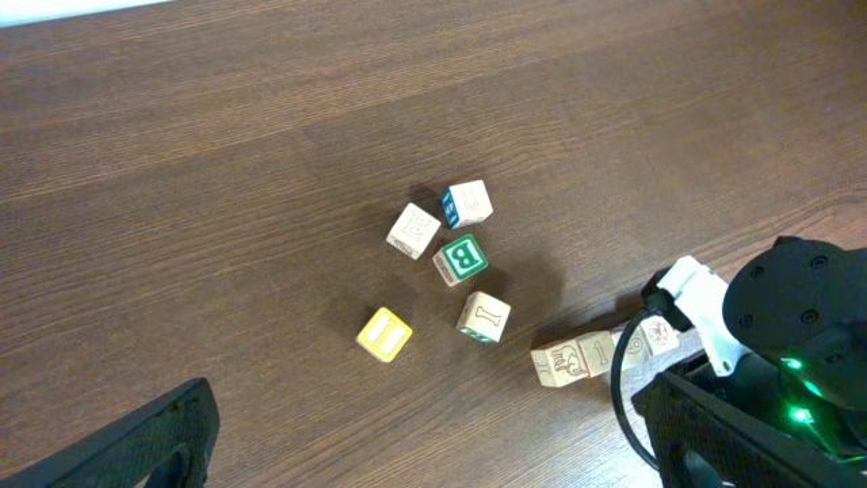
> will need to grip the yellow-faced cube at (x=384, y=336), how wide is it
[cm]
Looks like 2.9 centimeters.
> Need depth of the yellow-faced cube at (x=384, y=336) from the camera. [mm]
The yellow-faced cube at (x=384, y=336) sits about 321 millimeters away.
